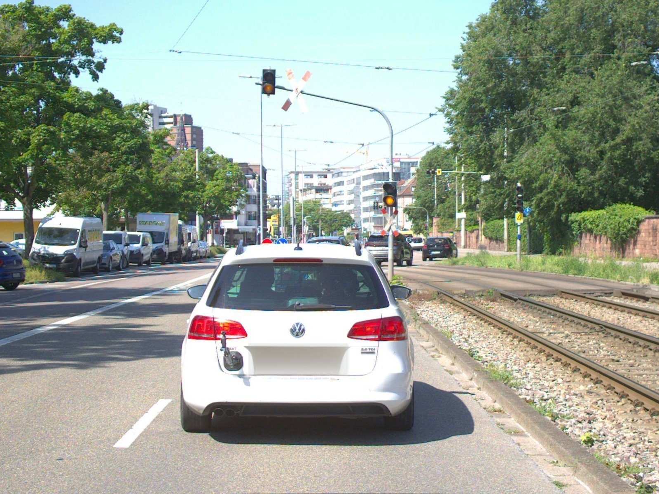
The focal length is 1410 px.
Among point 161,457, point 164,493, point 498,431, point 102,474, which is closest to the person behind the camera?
point 164,493

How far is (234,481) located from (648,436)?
3.86 metres

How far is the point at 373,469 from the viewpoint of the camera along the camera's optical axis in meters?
9.12

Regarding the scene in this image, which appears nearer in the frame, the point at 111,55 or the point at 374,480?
the point at 374,480

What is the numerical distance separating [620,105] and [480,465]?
2796 inches

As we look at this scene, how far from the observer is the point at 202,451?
999 centimetres

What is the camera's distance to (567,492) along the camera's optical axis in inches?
332

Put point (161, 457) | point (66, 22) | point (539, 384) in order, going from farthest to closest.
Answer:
point (66, 22), point (539, 384), point (161, 457)

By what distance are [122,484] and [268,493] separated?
1.02m

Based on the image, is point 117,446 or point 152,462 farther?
point 117,446

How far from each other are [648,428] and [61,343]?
406 inches

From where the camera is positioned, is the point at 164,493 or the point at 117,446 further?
the point at 117,446

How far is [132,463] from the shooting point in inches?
370

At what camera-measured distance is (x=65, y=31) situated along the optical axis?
208 ft

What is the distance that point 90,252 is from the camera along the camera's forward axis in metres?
58.9

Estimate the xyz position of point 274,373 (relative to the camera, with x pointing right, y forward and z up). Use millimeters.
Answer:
(-380, 9716, -866)

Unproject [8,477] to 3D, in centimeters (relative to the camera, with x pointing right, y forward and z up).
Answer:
(-199, 878, -142)

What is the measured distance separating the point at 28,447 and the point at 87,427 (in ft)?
3.39

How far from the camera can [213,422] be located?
9692 mm

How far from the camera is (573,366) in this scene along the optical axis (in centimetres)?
1662

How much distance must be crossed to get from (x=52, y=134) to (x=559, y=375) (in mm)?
46288

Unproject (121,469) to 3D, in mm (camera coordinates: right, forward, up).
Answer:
(-1345, 9162, -1431)

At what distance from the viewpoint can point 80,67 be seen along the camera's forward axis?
62983 mm
